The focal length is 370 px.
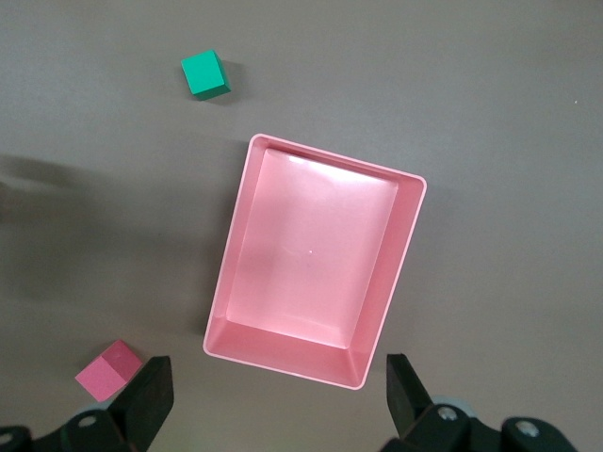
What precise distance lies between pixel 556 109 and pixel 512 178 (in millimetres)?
121

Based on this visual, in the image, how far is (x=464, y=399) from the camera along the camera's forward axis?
2.105ft

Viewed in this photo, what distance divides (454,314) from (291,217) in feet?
1.05

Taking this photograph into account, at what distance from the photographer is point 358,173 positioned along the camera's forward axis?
0.58 m

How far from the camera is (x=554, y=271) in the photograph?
23.67 inches

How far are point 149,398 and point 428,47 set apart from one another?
585 millimetres

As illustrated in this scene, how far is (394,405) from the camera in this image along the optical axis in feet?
0.44

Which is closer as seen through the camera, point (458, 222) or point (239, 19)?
point (239, 19)

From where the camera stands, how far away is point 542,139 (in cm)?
56.6

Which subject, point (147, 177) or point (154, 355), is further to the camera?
point (154, 355)

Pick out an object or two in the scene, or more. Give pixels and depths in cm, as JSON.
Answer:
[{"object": "bin", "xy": [410, 226], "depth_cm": 49.5}]

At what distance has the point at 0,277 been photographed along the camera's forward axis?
60.9 centimetres

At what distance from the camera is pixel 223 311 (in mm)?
591

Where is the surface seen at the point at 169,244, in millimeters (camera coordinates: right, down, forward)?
(-221, 28, 598)

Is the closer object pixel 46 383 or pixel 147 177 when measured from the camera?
pixel 147 177

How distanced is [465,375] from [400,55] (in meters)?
0.54

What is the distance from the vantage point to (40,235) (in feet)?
1.96

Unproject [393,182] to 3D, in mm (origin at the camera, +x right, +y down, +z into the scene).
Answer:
(142, -72, 578)
